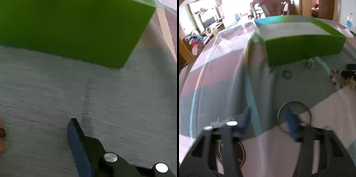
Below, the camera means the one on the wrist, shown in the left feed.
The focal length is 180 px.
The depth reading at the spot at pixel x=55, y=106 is 13 cm.
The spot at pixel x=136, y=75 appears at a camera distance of 17 cm.
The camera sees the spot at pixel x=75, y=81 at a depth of 15 cm.
